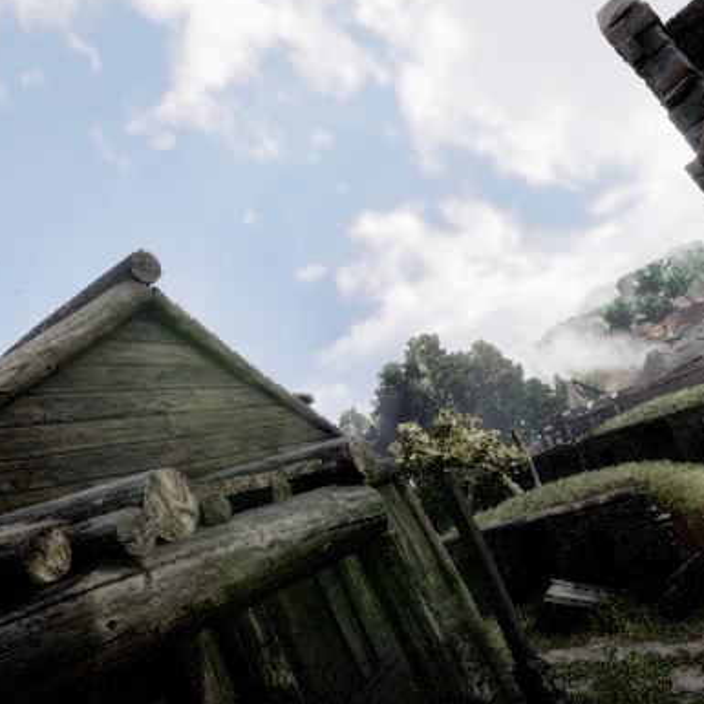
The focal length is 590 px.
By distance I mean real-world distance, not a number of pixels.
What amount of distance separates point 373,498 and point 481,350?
70.8 meters

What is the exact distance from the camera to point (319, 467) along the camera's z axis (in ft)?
17.3

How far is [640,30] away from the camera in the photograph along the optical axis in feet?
24.9

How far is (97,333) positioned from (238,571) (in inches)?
146

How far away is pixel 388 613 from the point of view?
5.11 metres

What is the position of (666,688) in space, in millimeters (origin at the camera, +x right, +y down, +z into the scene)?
(5511, 5889, 10760)

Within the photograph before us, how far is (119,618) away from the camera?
2.87 meters

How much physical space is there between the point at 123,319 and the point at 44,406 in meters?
1.42

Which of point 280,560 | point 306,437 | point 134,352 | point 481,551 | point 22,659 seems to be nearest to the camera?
point 22,659

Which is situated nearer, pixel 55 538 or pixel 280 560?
pixel 55 538

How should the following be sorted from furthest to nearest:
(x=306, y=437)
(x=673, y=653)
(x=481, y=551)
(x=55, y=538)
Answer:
(x=673, y=653), (x=481, y=551), (x=306, y=437), (x=55, y=538)

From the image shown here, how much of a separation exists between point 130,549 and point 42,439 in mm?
3022

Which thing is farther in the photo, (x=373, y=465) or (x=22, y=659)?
(x=373, y=465)

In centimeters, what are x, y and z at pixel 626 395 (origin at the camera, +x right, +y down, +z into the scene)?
(2399, 371, 5238)

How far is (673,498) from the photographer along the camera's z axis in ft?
61.3

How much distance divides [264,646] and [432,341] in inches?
1863

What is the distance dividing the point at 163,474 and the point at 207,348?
4.33 meters

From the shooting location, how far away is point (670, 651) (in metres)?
12.6

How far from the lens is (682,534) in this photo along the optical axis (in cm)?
1779

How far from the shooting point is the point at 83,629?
106 inches

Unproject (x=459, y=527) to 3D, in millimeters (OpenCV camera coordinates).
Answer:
(2075, 3386, 11637)

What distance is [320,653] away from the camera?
22.8 ft

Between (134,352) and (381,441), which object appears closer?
(134,352)
